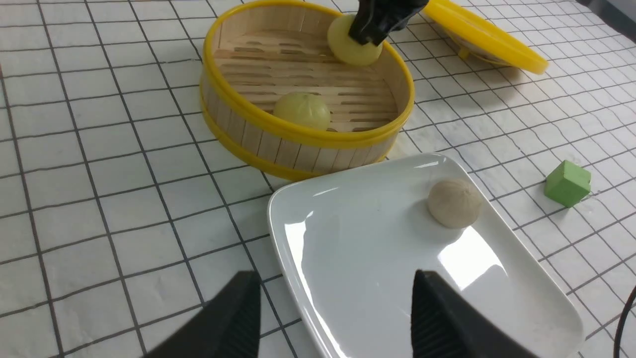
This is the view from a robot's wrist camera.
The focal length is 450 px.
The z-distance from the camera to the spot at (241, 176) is 421 millimetres.
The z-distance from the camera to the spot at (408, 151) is 511 millimetres.
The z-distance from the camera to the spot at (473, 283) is 407 millimetres.
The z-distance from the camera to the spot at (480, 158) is 540 millimetres.
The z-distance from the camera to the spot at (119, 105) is 436 millimetres.
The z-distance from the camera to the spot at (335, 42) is 502 millimetres.
